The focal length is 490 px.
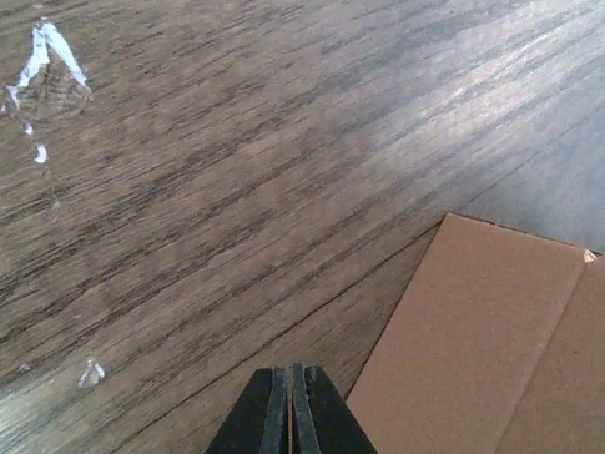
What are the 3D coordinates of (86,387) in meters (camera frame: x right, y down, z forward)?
(-0.046, 0.034, 0.102)

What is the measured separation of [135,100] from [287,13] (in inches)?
1.54

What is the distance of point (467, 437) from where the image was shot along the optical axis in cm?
12.7

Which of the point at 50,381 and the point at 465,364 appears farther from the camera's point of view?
the point at 465,364

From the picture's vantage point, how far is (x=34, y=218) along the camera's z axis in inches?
3.36

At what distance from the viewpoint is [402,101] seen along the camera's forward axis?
0.446 feet

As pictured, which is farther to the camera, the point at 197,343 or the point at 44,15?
the point at 197,343

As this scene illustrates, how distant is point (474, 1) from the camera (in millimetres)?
142

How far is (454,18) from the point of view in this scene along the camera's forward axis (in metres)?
0.139

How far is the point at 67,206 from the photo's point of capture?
88 millimetres

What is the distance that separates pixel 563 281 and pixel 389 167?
54 millimetres

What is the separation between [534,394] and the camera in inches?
4.70

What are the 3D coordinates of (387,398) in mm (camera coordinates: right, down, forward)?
(26, 52, 151)

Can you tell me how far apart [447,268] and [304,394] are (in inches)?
3.50

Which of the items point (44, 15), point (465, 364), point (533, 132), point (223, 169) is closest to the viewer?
point (44, 15)

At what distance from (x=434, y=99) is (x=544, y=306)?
0.065 m

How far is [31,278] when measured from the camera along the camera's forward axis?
0.289 ft

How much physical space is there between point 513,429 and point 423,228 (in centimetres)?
6.4

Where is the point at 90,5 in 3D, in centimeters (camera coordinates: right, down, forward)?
(-3.6, -3.8, 8.1)

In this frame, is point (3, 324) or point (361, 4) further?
point (361, 4)

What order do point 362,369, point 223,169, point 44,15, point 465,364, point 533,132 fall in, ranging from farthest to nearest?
point 533,132 > point 362,369 > point 465,364 > point 223,169 > point 44,15

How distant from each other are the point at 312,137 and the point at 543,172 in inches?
4.91

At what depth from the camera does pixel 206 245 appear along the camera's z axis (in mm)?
110
